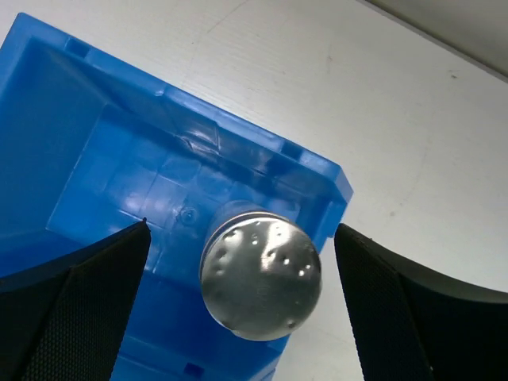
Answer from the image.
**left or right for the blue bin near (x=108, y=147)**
Left.

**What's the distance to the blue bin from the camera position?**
28.0 centimetres.

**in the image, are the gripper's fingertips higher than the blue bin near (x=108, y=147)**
No.

